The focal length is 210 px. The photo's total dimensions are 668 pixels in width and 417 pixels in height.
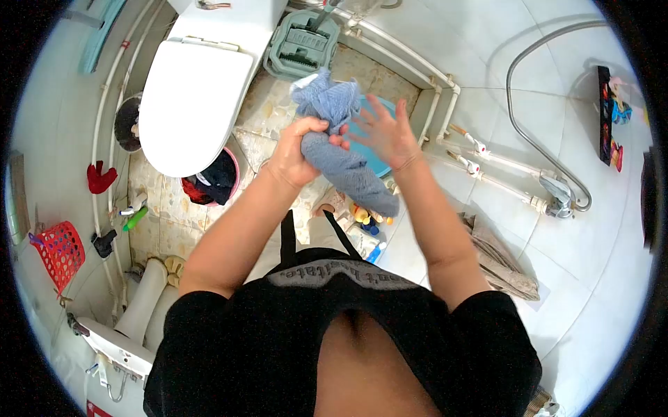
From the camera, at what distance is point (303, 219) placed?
3.781 ft

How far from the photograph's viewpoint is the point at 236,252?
0.720 ft

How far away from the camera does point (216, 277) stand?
0.663ft

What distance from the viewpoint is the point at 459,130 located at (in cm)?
58.3

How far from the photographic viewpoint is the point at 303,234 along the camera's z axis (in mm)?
1170

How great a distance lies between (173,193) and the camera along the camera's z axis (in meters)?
0.891

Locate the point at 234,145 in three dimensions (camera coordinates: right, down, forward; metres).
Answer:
(-0.467, -0.262, 0.925)

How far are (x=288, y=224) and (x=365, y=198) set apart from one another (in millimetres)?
253

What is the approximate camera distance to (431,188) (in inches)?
12.20

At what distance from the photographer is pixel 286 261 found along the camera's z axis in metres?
0.373

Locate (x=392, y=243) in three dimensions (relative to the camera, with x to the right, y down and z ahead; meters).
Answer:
(0.285, 0.204, 0.970)

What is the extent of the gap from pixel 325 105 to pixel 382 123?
148 mm

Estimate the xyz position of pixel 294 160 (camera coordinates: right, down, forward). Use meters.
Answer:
(-0.048, -0.050, 0.264)

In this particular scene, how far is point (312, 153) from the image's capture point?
247 millimetres
